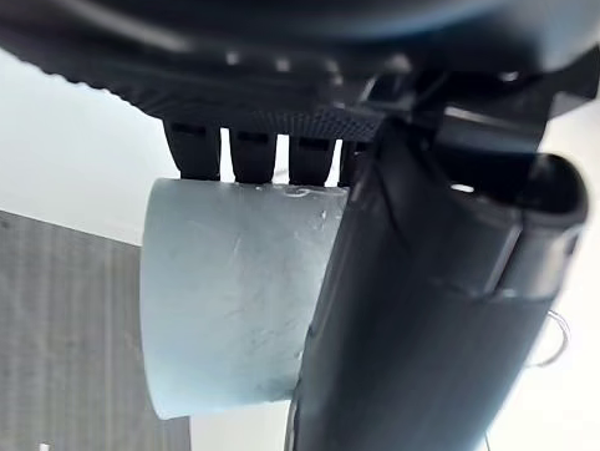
From where the picture was taken, the point at column 396, row 427 is about 6.2 cm away.
Measured from the camera, the point at column 366, row 355 is 6.0 cm away.
The distance from the camera to the point at column 249, row 228 is 10.5 cm.
In the real scene, the point at column 108, row 105 and the point at column 249, row 228 are separated by 48.3 cm, point to point.
When the point at column 301, row 274 and the point at column 360, row 415 are compared by distance to the camera, the closer is the point at column 360, row 415.
The camera is separated from the point at column 108, row 105 by 50.0 cm.
Seen from the camera, the point at column 308, row 226 lies at a depth of 10.7 cm.
Measured point to point, the point at column 308, row 226 and the point at column 301, row 274 are 1.4 cm apart.
